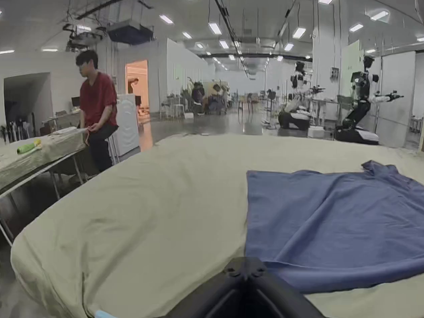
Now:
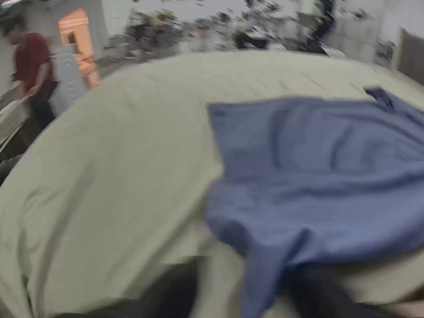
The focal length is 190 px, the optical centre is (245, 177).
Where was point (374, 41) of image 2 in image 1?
[406, 119]
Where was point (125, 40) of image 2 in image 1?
[181, 101]
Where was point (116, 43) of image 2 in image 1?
[173, 102]
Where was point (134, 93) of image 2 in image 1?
[189, 164]
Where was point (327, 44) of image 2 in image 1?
[362, 126]
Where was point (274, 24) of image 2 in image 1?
[316, 105]
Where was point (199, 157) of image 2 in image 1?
[235, 229]
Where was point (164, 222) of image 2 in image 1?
[204, 266]
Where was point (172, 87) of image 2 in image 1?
[221, 166]
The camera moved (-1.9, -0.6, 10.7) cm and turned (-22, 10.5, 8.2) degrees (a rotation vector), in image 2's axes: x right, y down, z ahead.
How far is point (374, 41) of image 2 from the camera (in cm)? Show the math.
Match in image 1: (406, 119)
Lens distortion: too large to triangulate
Estimated depth ≈ 195.7 cm
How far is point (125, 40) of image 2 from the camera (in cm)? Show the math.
Match in image 1: (181, 101)
Lens distortion: too large to triangulate
Estimated depth ≈ 426.7 cm
